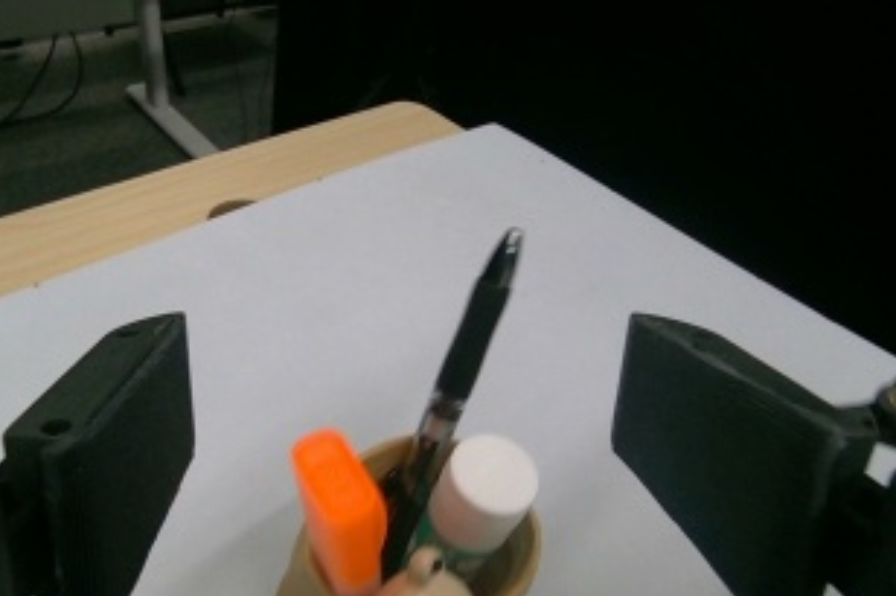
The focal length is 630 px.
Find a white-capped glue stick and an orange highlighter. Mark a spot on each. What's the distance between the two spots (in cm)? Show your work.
White-capped glue stick: at (484, 486), depth ≈ 17.1 cm
Orange highlighter: at (336, 510), depth ≈ 14.5 cm
Gap across the image ≈ 3.9 cm
Depth gap = 17.1 - 14.5 = 2.6 cm
Total distance = √(gap across the image² + depth gap²) = √(3.9² + 2.6²) = 4.7 cm
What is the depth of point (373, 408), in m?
0.320
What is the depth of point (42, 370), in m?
0.310
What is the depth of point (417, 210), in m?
0.443
